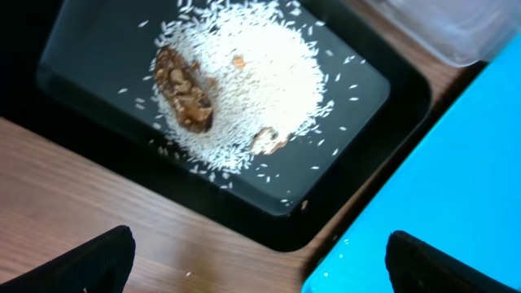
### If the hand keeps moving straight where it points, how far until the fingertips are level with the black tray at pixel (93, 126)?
12.8 centimeters

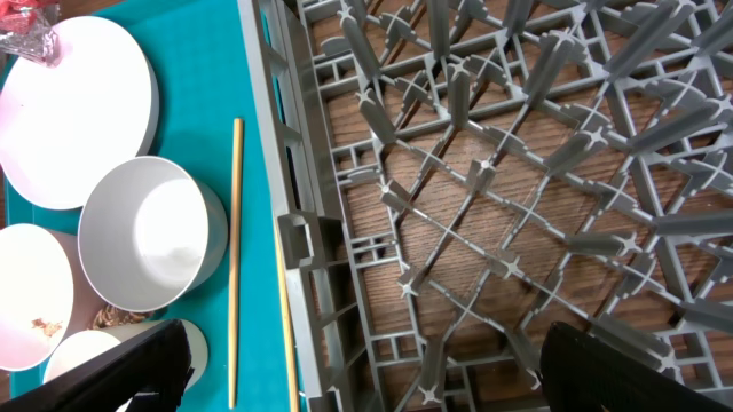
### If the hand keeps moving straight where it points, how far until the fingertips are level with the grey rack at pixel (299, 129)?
17.7 centimeters

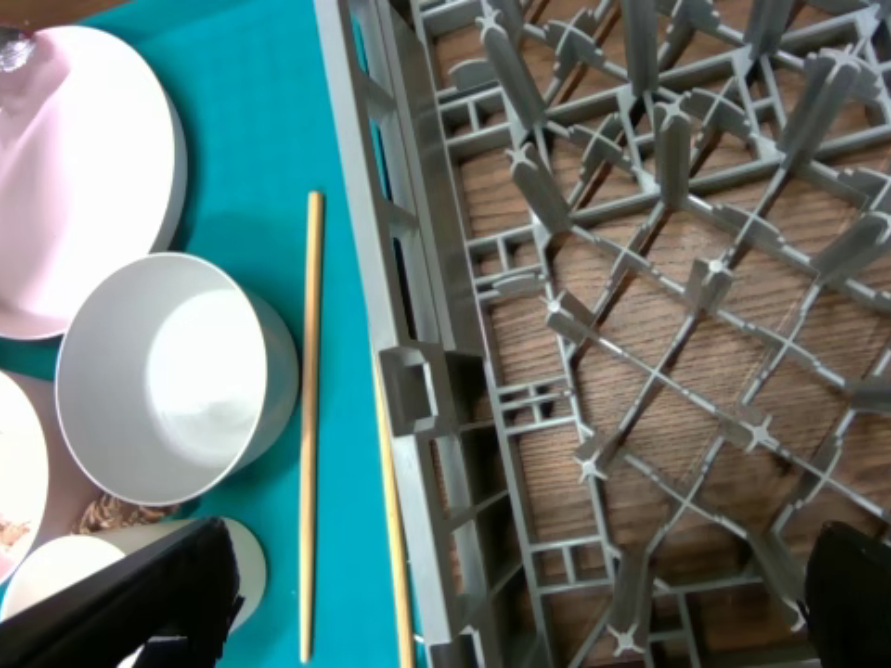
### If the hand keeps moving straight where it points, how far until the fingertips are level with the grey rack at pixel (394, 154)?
19.1 centimeters

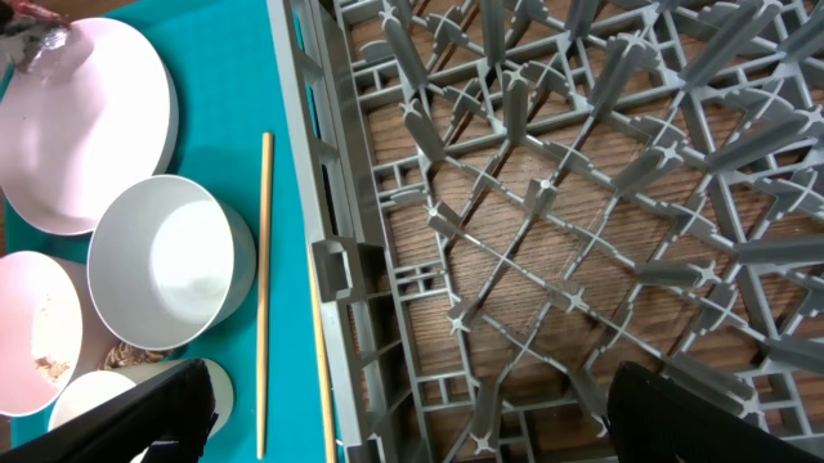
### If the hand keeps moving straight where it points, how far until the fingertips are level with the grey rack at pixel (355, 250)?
13.9 centimeters

